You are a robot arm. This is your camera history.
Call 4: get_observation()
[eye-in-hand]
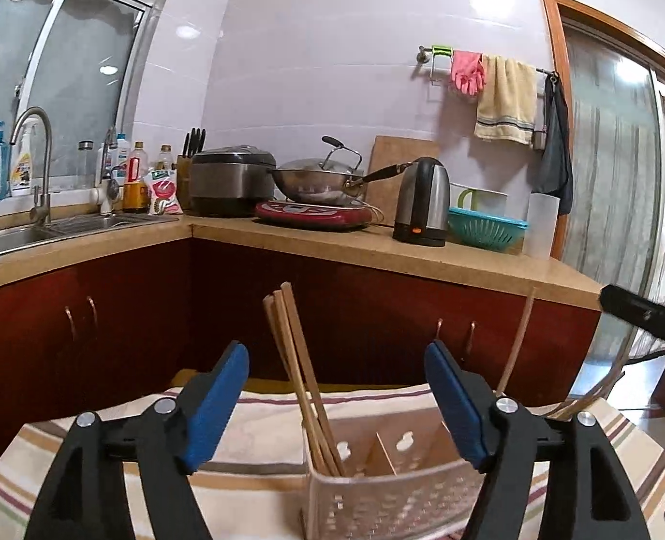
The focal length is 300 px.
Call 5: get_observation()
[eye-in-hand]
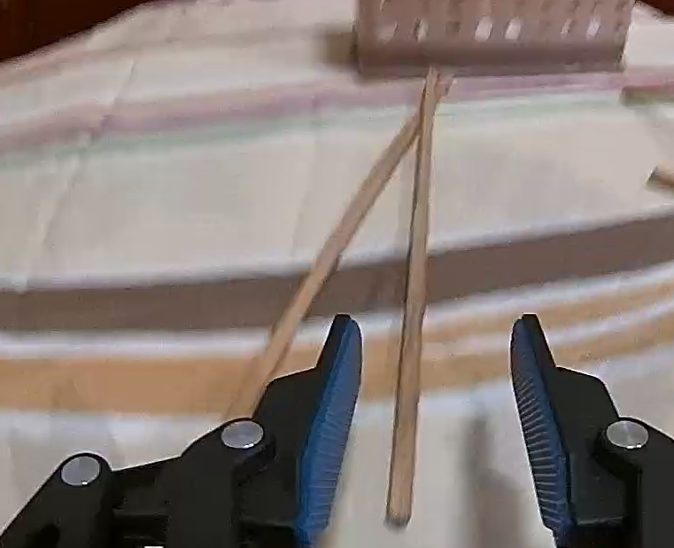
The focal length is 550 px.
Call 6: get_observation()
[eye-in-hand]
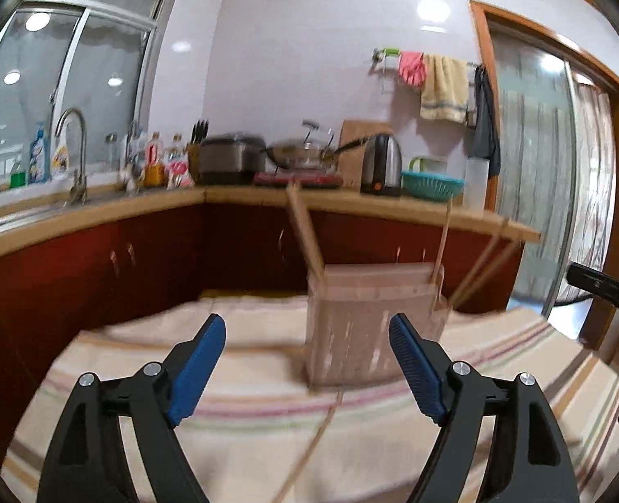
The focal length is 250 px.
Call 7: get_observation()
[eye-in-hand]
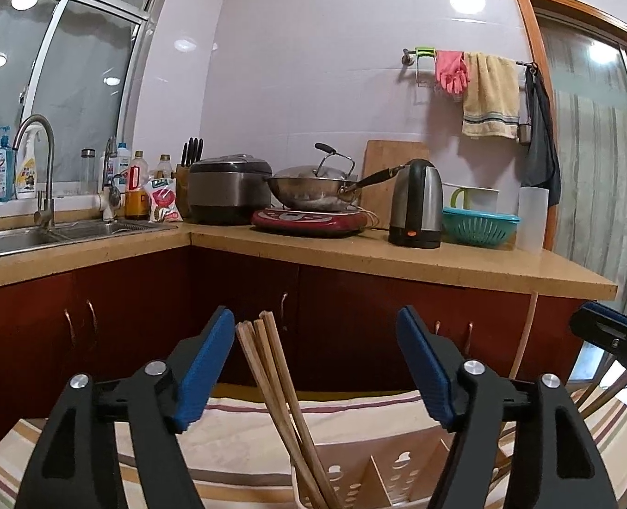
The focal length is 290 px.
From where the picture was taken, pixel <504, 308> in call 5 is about 182 mm away.
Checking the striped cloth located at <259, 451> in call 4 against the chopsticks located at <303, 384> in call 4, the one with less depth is the chopsticks.
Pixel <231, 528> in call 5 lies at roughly 67 mm from the camera.
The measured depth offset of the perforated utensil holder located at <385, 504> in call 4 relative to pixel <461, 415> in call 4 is 84 mm.
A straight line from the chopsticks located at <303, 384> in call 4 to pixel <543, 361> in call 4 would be 627 mm long.
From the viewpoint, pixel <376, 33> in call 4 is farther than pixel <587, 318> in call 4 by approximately 489 mm.
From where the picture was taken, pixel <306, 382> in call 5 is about 100 mm away.
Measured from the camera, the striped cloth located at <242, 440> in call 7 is 313 mm away.
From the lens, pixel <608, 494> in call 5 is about 68 mm away.
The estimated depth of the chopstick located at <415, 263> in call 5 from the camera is 200 mm.
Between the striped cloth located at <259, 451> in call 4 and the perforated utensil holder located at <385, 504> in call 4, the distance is 203 mm.
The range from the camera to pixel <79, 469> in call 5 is 77 mm.
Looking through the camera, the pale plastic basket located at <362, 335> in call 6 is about 252 mm away.
